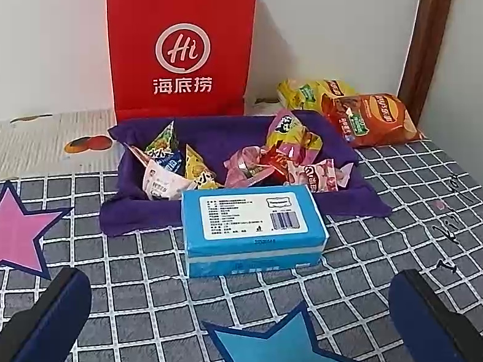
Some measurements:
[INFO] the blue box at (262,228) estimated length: 0.157 meters
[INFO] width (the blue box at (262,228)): 0.099 meters
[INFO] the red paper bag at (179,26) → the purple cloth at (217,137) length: 0.194 meters
